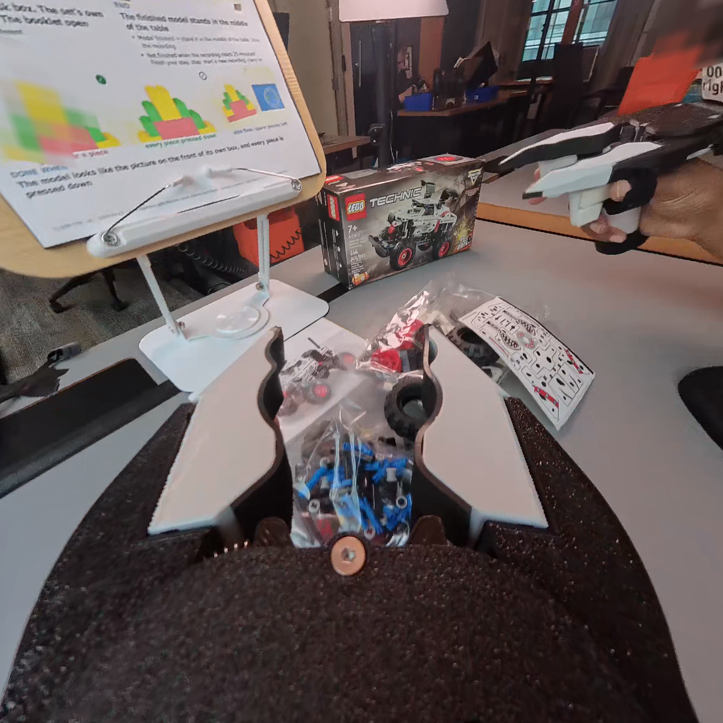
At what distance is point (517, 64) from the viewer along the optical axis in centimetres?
408.8

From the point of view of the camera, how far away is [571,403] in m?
0.289

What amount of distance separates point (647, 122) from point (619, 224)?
83mm

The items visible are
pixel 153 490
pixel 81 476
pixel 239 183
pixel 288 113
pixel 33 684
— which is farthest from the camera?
pixel 288 113

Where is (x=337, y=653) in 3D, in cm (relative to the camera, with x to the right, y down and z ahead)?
(-0.3, 4.0, 4.1)

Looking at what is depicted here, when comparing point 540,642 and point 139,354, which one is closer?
point 540,642

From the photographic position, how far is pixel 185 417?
0.278ft

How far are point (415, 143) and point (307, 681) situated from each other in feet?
12.163

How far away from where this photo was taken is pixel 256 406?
0.088 m

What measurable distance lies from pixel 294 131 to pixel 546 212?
0.505 m

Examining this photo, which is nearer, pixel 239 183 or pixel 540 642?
pixel 540 642

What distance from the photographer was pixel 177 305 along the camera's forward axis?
71.70 inches

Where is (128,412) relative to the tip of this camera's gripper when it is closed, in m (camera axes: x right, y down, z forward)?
(-0.246, 0.068, 0.168)

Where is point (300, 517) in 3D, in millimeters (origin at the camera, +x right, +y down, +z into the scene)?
(-43, 111, 215)

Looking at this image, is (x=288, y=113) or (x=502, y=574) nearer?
(x=502, y=574)

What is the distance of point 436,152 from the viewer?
10.062 feet

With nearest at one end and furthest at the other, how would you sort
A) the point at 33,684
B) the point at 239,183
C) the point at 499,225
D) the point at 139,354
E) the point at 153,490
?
the point at 33,684, the point at 153,490, the point at 239,183, the point at 139,354, the point at 499,225

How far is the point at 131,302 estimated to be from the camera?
6.150 ft

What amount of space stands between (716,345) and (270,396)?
1.652 ft

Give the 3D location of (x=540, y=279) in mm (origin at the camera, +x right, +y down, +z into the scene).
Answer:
(282, -128, 476)

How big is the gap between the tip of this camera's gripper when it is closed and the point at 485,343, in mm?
183

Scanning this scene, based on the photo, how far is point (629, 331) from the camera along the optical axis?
1.227ft

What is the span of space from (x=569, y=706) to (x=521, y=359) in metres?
0.287

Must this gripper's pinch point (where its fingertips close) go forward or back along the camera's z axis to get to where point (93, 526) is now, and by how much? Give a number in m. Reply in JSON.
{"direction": "back", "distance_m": 0.094}

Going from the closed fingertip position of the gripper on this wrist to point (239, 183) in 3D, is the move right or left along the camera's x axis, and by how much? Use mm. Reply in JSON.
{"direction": "left", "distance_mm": 126}

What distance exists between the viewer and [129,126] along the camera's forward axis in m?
0.254

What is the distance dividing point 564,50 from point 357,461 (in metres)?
3.577
